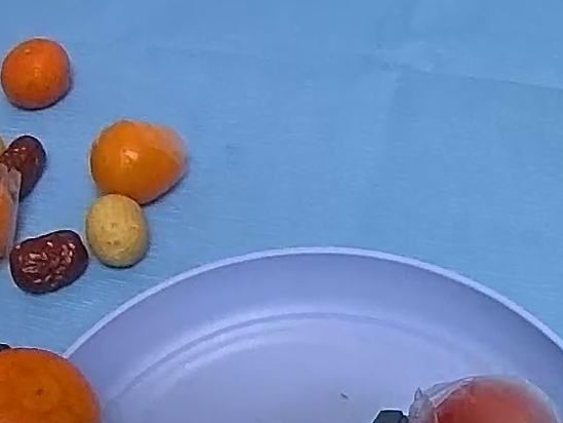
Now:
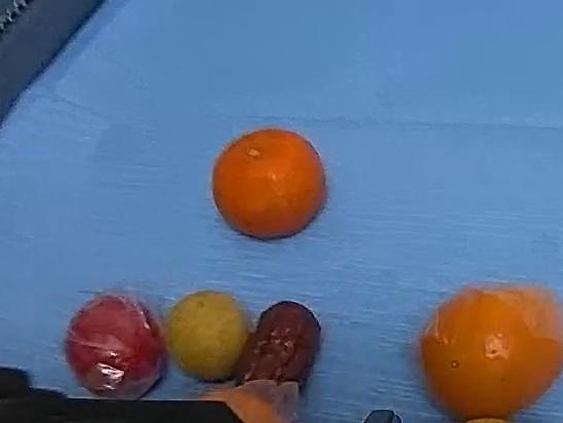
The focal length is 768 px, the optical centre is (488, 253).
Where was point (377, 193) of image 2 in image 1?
[102, 86]
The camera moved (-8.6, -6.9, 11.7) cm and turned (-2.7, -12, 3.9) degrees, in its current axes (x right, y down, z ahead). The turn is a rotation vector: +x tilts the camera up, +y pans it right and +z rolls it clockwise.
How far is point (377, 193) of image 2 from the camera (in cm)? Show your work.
Same point in image 1: (102, 86)
Lens distortion: too large to triangulate
Estimated depth ≈ 25.3 cm
